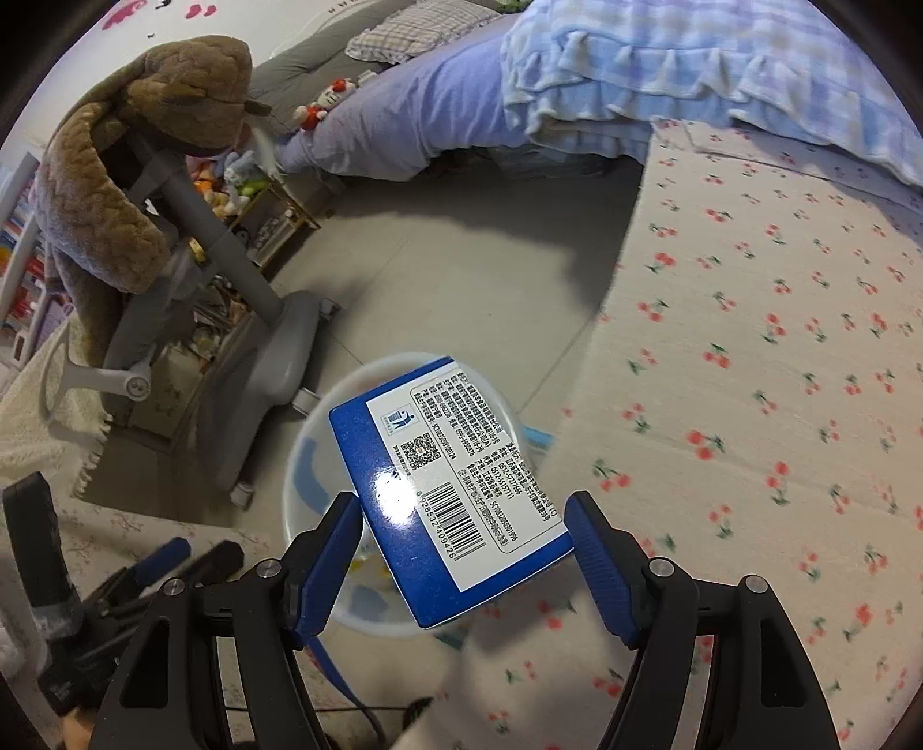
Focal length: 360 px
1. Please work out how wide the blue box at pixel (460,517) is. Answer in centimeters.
About 5.6 centimeters.
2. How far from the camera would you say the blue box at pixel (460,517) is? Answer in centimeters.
About 11.0 centimeters.
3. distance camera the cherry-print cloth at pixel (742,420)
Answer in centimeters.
About 12.4 centimeters.
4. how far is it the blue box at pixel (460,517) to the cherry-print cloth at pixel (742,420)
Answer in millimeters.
About 130 millimeters.
